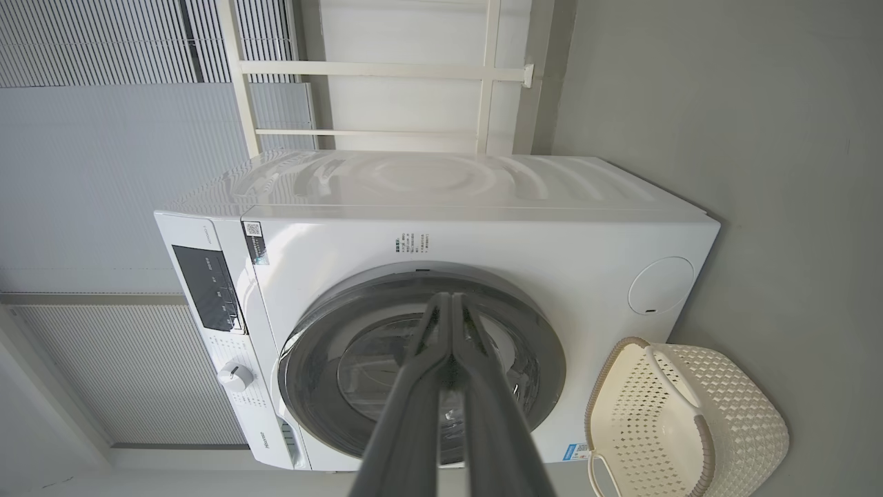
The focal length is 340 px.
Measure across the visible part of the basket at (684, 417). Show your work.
Physical span ~ 28.6 cm
Edge pixels: (586, 417), (781, 417)
Span in pixels = 781 - 586 = 195 px
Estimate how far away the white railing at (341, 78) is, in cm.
96.2
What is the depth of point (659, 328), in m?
0.53
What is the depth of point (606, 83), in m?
0.78
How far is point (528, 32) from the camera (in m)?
1.05
